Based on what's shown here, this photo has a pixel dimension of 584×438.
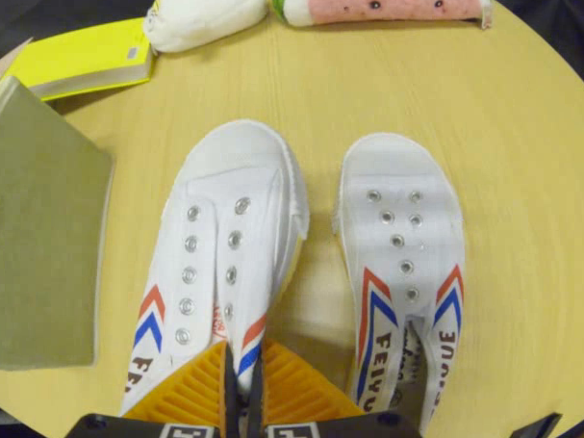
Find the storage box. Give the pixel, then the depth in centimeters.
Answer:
[11, 242], 16.1 centimeters

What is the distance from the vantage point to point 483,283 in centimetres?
20.1

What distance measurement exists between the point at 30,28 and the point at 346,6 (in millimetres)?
691

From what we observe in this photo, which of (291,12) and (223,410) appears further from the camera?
(291,12)

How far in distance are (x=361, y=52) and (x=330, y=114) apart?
11.8 cm

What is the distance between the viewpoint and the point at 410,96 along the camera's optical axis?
270mm

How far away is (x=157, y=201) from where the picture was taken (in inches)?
10.93

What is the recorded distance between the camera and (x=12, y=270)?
15.8 centimetres

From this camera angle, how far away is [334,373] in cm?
19.8

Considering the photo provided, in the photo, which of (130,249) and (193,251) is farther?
(130,249)

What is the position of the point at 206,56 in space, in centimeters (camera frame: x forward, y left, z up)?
(34.8, 10.6, 25.0)

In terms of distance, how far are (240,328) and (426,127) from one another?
0.810 ft

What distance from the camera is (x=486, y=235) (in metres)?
0.213

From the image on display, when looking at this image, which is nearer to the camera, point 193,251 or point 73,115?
point 193,251

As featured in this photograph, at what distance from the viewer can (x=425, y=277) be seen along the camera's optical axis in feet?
0.533

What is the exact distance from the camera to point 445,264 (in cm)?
16.3

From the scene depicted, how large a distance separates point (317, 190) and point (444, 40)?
0.971ft

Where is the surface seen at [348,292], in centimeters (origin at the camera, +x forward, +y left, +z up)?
(21.9, -4.3, -6.1)

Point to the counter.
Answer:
(533, 178)
